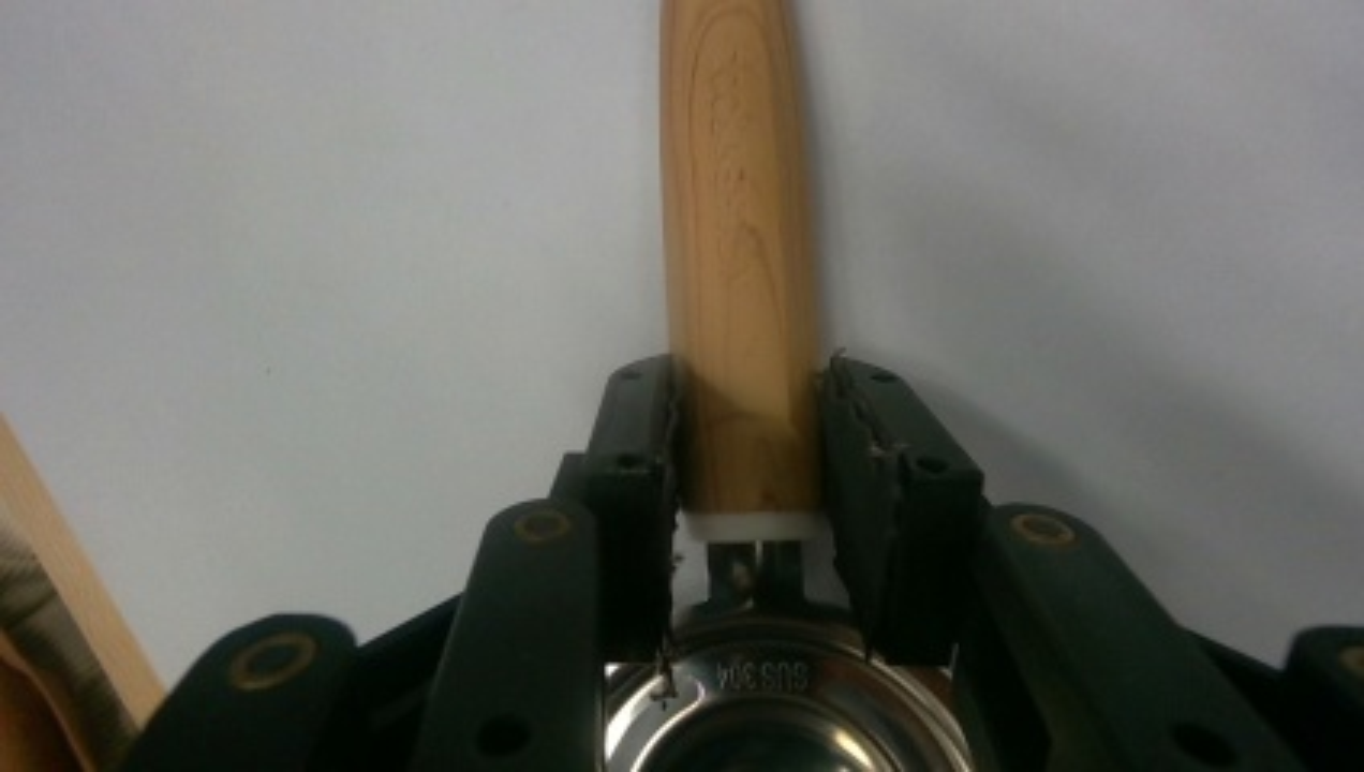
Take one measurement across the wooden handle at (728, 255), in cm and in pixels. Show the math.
Real span ≈ 2.0 cm
Endpoints: (666, 259), (810, 251)
Span in the image = √((810 - 666)² + (259 - 251)²) = 144 px
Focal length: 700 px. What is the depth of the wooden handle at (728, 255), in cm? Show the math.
Distance from the camera = focal length · real span / span in the image = 700 · 2.0 / 144 = 9.7 cm
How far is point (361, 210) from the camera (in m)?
0.144
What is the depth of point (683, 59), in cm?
10.0
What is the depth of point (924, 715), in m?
0.084
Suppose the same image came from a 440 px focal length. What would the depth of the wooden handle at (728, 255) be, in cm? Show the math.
Distance from the camera = focal length · real span / span in the image = 440 · 2.0 / 144 = 6.1 cm
